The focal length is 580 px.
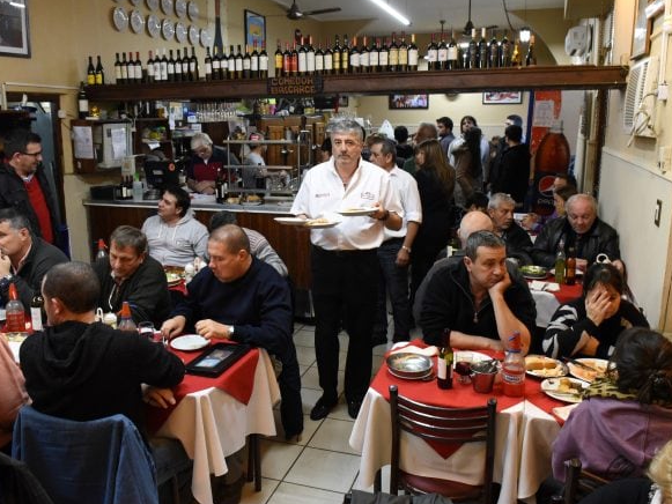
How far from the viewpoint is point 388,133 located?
14.0m

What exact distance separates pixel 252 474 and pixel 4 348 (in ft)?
5.42

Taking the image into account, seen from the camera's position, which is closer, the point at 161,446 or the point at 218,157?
the point at 161,446

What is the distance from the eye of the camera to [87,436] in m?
2.12

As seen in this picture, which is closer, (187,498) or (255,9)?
(187,498)

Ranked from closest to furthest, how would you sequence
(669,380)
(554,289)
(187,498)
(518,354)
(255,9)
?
(669,380) < (518,354) < (187,498) < (554,289) < (255,9)

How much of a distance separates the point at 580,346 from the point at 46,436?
8.07ft

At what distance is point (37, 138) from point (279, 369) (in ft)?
10.4

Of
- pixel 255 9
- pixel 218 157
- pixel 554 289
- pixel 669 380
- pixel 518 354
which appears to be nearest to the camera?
pixel 669 380

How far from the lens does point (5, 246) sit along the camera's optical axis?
356 cm

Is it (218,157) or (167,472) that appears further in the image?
(218,157)

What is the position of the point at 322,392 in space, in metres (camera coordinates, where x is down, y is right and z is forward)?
(1.09, -0.11, 4.56)

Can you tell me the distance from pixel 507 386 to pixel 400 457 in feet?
1.83

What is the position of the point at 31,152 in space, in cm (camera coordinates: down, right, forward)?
(-88, -267, 506)

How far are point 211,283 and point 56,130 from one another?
4166 mm

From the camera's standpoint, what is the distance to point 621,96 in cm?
535

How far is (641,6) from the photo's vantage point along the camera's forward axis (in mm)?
4464

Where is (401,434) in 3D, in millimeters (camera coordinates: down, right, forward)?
(791, 285, 2571)

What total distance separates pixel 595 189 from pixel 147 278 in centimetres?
562

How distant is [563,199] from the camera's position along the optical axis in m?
5.49

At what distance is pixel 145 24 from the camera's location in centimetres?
779

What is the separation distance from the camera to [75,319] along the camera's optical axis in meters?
2.40

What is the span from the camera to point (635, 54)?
4633mm
